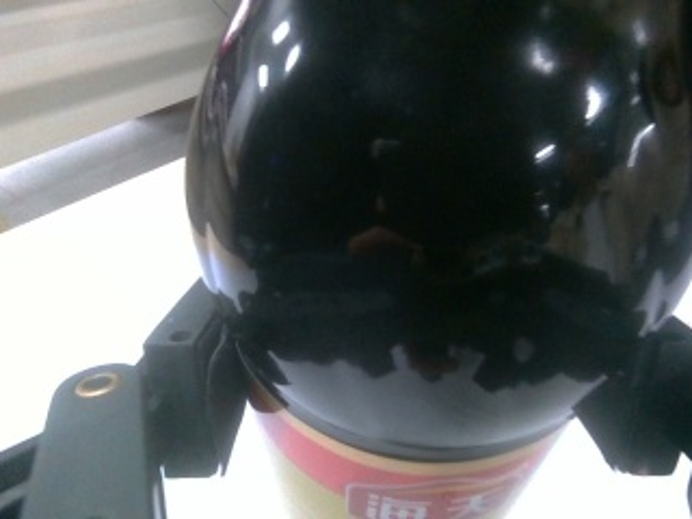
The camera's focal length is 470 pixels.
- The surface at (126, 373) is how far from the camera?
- 2.7 inches
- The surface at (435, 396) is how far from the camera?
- 2.4 inches
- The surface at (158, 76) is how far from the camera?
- 57.5 inches
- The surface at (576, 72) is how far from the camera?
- 1.8 inches
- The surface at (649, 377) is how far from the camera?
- 2.8 inches
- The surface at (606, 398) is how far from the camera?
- 3.1 inches
